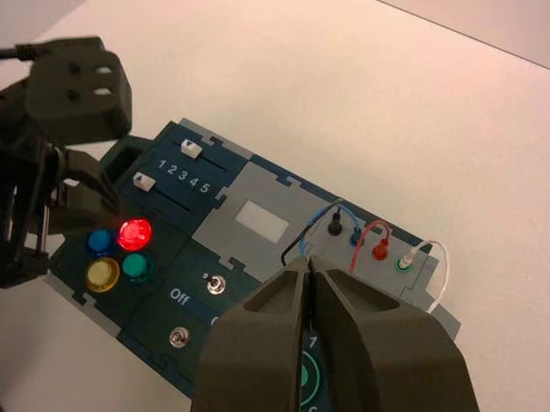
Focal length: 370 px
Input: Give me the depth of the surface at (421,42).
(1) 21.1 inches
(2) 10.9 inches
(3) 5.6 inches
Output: (1) 21.1 inches
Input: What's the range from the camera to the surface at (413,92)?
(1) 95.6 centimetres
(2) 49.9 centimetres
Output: (2) 49.9 centimetres
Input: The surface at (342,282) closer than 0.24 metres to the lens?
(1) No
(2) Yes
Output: (2) Yes
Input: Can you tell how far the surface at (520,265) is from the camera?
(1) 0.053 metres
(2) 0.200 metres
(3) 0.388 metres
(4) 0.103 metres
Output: (3) 0.388 metres
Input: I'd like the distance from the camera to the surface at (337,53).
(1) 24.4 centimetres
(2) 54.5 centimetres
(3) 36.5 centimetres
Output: (2) 54.5 centimetres
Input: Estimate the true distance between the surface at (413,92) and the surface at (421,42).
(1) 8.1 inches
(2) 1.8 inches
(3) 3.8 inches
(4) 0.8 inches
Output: (3) 3.8 inches
